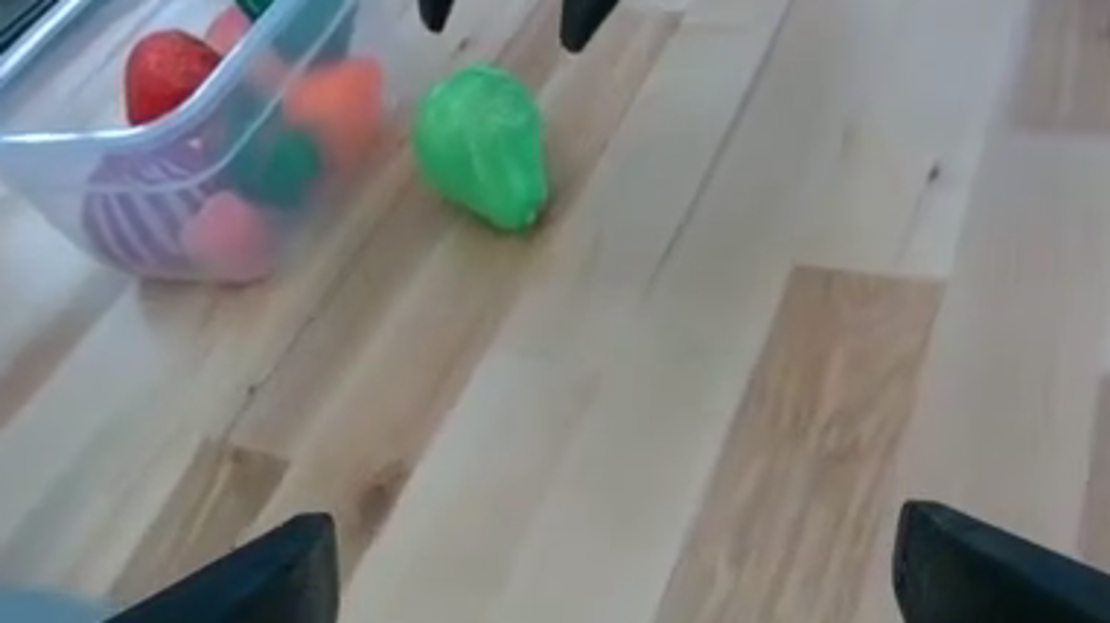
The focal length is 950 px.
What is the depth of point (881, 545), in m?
0.241
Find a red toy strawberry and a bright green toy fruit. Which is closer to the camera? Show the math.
Red toy strawberry: at (176, 59), depth: about 38.4 cm
Bright green toy fruit: at (479, 152), depth: about 33.5 cm
Comparison: 33.5 < 38.4
Closer: bright green toy fruit
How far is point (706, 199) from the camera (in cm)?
34.1
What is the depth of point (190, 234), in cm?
35.2
